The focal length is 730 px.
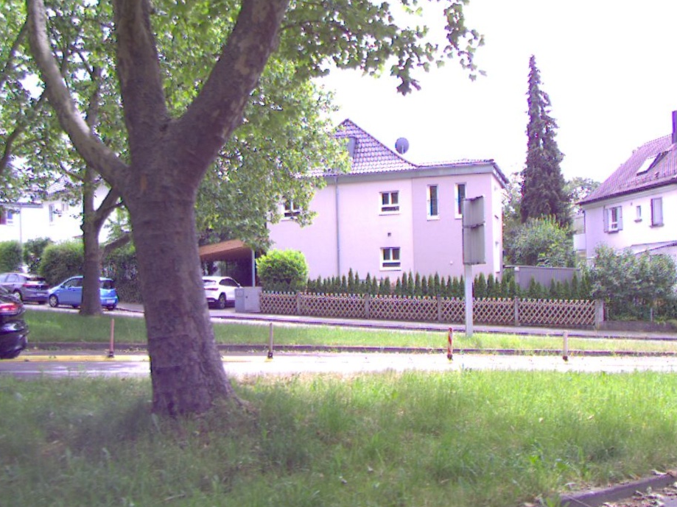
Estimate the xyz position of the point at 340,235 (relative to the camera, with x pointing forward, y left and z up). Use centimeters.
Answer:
(3896, -6, 90)

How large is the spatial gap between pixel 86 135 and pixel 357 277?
28.0 meters

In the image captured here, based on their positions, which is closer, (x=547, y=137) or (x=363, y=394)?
(x=363, y=394)

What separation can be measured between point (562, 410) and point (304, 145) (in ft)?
45.1

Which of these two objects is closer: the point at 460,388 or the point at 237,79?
the point at 237,79

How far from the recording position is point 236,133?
25.7 ft

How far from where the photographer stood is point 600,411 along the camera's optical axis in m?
6.80

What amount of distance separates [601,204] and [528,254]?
705 centimetres

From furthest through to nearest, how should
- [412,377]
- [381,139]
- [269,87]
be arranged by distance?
[381,139] → [412,377] → [269,87]

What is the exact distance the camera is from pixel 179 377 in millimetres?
5966

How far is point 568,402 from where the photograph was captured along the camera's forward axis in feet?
24.0

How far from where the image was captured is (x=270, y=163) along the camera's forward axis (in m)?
26.8

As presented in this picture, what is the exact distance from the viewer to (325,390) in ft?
24.4

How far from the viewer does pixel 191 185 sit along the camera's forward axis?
6.08 m

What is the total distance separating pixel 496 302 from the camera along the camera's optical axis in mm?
32703

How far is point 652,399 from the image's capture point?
7.57 m

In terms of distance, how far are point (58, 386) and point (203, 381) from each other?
8.37 ft

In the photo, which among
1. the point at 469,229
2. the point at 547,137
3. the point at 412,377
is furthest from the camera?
the point at 547,137

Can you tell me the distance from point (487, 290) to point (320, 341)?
17.1 meters

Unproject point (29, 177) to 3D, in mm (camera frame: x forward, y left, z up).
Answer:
(27285, 11929, 2808)

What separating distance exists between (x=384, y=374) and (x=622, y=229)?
36840 millimetres

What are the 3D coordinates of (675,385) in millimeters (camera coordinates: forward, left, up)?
(8463, -3804, -1438)

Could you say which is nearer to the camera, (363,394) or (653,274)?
(363,394)
